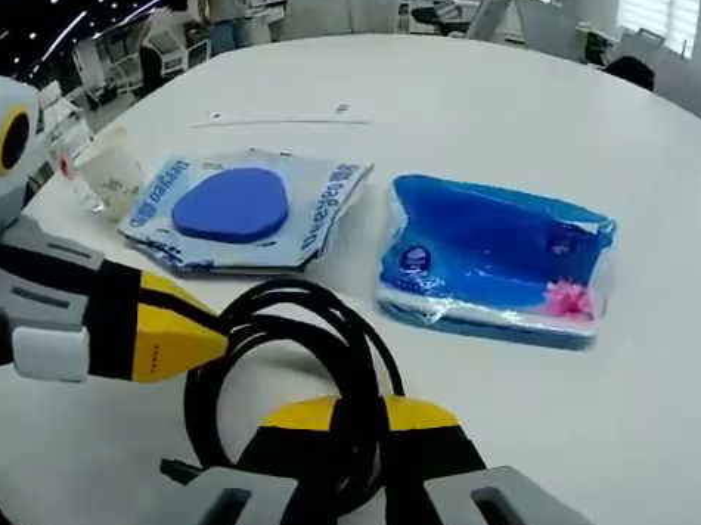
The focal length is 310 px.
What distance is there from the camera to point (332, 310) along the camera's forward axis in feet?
0.491

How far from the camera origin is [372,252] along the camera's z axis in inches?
8.13

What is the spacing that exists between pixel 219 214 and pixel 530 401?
24.6 cm

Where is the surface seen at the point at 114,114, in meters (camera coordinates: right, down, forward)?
(-3.395, -2.105, 3.119)

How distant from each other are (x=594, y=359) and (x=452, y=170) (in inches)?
7.55

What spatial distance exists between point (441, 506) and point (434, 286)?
132 mm

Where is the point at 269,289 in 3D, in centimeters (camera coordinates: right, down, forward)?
(-4.2, 1.4, 15.7)

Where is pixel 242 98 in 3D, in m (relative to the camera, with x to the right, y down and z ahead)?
(-0.183, -0.278, 0.451)

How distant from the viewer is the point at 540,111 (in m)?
0.334

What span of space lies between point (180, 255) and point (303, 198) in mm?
105

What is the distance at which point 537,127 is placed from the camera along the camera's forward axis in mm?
303

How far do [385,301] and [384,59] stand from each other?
543 mm

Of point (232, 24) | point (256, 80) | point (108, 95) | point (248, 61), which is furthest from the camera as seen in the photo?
point (108, 95)

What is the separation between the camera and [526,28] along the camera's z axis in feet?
3.572

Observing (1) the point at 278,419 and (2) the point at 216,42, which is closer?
(1) the point at 278,419

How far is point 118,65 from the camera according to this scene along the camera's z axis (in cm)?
258.9

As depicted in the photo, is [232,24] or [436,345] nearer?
[436,345]

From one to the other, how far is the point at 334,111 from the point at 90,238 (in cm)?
33.7

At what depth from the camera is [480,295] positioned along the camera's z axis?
0.166 m

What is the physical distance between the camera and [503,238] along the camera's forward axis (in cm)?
16.2

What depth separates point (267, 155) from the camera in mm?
274

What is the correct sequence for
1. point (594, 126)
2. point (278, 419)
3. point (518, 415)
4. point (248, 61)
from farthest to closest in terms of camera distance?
point (248, 61), point (594, 126), point (518, 415), point (278, 419)
